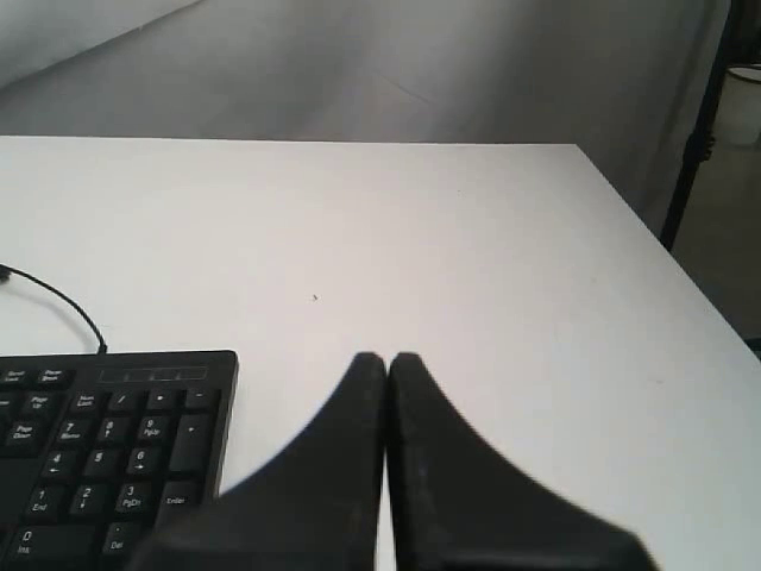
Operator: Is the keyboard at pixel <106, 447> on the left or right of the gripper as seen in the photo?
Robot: left
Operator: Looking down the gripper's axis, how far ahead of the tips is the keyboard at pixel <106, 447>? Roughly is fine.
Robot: approx. 14 centimetres
